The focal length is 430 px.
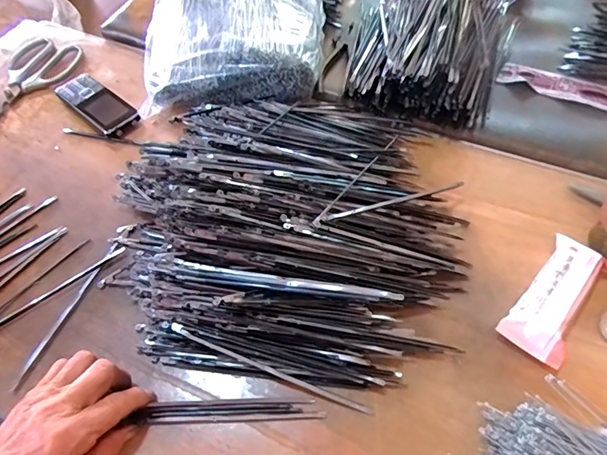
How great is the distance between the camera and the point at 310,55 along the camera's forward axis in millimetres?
524

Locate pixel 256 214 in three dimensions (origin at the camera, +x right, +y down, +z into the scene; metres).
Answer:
(-0.042, -0.012, 0.373)

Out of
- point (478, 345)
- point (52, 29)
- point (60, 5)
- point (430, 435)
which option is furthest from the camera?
point (60, 5)

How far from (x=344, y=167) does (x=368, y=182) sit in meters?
0.03

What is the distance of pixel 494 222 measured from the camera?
46.7cm

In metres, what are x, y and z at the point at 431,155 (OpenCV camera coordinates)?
(0.148, -0.085, 0.514)

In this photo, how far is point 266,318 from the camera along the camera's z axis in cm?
36.3

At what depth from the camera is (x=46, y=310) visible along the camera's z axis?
389 mm

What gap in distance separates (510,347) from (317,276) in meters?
0.18

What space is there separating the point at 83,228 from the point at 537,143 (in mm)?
519

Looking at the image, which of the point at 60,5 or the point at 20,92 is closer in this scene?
the point at 20,92

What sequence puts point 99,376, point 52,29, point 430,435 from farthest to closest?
point 52,29, point 430,435, point 99,376

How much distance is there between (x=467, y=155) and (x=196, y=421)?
413mm

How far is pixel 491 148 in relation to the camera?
20.95 inches

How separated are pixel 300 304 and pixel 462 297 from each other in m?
0.16

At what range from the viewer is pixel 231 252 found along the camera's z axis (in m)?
0.36

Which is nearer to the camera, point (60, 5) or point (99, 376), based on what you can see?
point (99, 376)

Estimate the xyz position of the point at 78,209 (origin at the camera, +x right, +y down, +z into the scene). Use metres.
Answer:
(-0.250, -0.020, 0.454)

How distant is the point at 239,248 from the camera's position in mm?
363

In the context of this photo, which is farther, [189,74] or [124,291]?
[189,74]

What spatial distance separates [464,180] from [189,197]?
0.31 m

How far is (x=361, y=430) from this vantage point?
0.35m

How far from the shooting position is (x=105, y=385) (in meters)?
0.31
